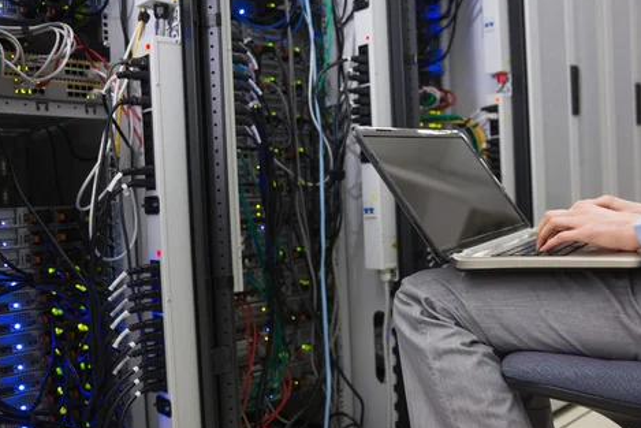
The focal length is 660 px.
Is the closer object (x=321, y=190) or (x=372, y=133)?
(x=372, y=133)

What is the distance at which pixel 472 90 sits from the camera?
2642mm

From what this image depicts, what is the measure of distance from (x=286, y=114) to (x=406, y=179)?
1.10 m

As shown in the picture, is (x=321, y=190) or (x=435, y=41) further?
(x=435, y=41)

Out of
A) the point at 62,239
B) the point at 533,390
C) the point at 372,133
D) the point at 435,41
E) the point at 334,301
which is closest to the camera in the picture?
the point at 533,390

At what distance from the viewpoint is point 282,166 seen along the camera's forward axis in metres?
2.16

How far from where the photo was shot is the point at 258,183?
6.88 feet

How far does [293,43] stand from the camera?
7.52 ft

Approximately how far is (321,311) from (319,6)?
3.39 ft

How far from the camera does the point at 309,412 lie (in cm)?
221

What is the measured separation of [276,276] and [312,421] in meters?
0.59

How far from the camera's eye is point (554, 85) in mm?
2534

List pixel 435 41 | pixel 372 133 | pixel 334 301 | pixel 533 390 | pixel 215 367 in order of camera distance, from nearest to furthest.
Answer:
pixel 533 390 < pixel 372 133 < pixel 215 367 < pixel 334 301 < pixel 435 41

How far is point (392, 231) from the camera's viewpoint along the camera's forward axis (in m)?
2.04

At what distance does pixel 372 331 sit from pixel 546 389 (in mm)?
1308

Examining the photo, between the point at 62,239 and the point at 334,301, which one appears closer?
the point at 62,239

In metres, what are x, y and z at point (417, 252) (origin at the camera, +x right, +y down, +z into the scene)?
(0.30, 0.12, 2.04)

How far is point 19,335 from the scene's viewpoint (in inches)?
70.0

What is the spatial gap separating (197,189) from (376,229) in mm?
664

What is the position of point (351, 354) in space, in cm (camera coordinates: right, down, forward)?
(11, 49, 225)

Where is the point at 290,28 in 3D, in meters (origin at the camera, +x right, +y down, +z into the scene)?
(-0.10, -0.61, 2.18)

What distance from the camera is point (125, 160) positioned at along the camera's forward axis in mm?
1745

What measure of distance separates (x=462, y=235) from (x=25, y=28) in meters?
1.27
